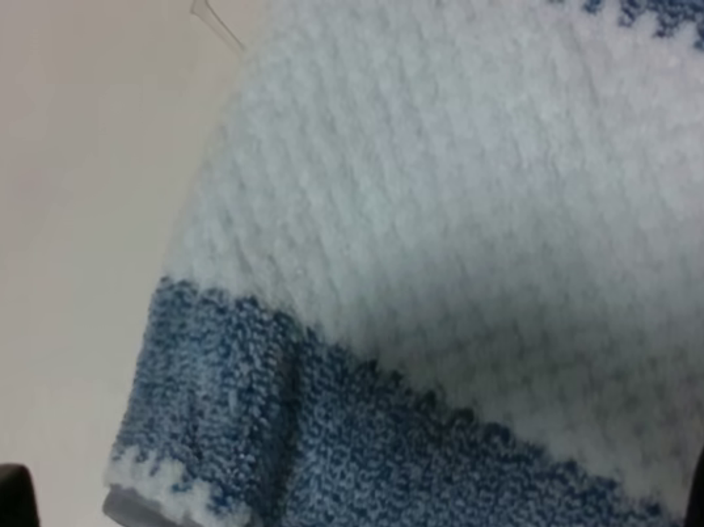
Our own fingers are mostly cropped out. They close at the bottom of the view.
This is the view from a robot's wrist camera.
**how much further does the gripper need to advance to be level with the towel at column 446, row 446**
approximately 4.7 cm

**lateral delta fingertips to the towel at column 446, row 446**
2.2 cm to the right

